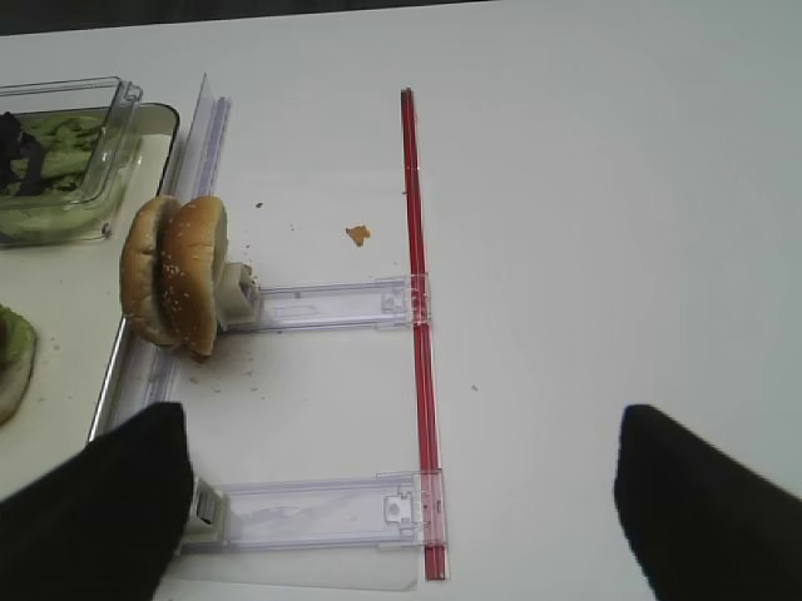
[request] How far does the thin red strip located at [420, 329] sit from the gripper fingertips?
[reply] 0.275 m
